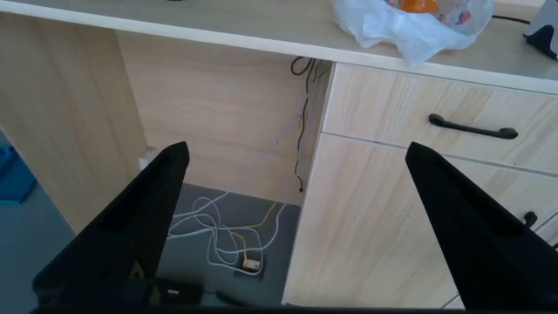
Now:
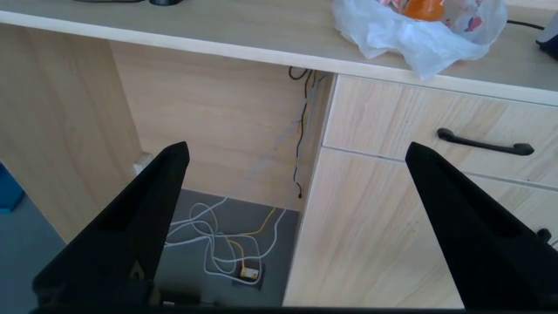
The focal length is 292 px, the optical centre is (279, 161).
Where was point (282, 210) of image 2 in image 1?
[283, 204]
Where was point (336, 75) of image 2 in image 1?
[334, 63]
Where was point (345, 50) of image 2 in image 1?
[343, 41]
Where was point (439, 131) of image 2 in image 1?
[431, 116]
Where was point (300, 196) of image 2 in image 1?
[301, 190]
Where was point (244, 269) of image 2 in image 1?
[246, 260]
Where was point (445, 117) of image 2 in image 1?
[436, 103]
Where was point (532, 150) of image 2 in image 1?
[516, 134]
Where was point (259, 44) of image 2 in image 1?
[263, 34]
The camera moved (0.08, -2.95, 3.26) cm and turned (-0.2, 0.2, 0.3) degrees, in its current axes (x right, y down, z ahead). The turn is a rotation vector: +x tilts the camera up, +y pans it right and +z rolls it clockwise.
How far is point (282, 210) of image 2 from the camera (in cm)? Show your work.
Same point in image 1: (283, 204)
Lens distortion: small
With the camera's turn undone = (283, 204) rotated by (0.2, -0.2, -0.3) degrees = (282, 203)
Parallax in y = 203 - 210 = -7 px, too small to triangulate
Depth by eye ≈ 137.7 cm
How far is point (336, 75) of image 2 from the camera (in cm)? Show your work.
Same point in image 1: (334, 63)
Lens distortion: small
With the camera's turn undone = (334, 63) rotated by (0.2, -0.2, -0.3) degrees = (332, 62)
Parallax in y = 62 - 75 = -13 px
Pixels from centre = 62 - 161 = -99 px
Depth = (focal length · move down - pixels from centre · move ahead) / parallax = (292 · (-2.95) - (-99) · 3.26) / (-13) = (-861.4 - (-322.74)) / (-13) = -538.66 / (-13) = 41.4 cm
